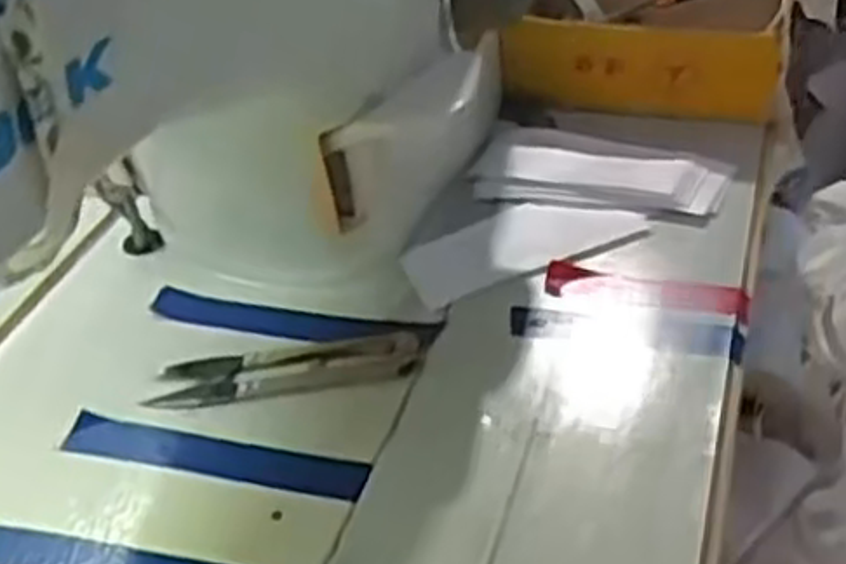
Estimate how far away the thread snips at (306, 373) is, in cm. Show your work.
Endpoints: (145, 400), (423, 359)
Physical span: about 11.0 cm
Apparent span = sqrt((423 - 145)^2 + (400 - 359)^2) = 281 px
Focal length: about 1120 px
Distance from the camera = focal length * physical span / apparent span = 1120 * 11.0 / 281 = 43.8 cm
